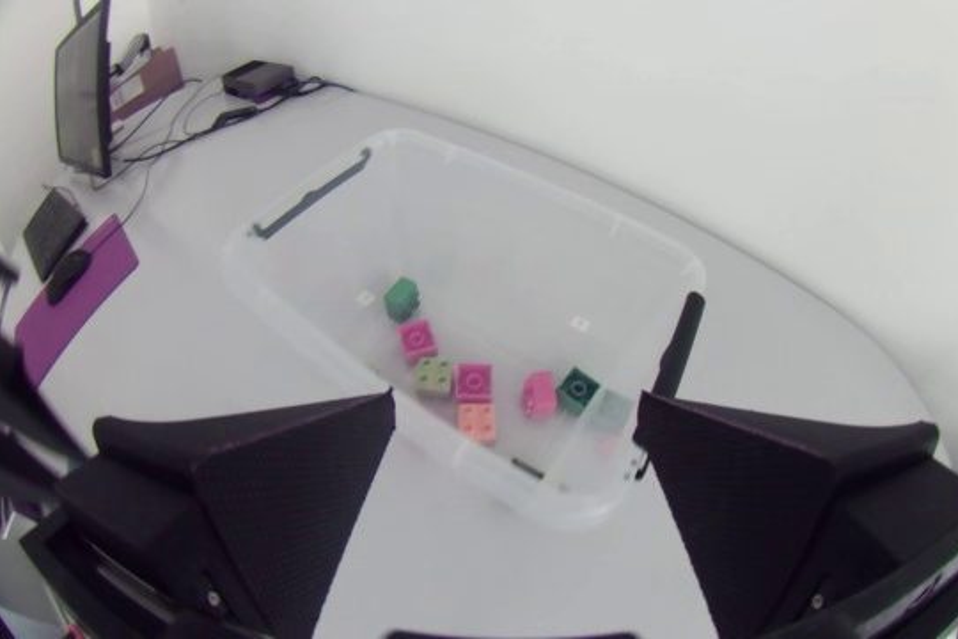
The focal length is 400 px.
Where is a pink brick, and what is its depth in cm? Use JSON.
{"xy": [540, 393], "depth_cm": 33.4}
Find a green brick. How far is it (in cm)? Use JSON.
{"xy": [579, 387], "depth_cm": 35.5}
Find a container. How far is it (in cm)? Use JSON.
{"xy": [556, 284], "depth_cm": 32.2}
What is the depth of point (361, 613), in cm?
22.7
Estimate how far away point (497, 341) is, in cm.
39.8
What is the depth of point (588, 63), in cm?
49.3
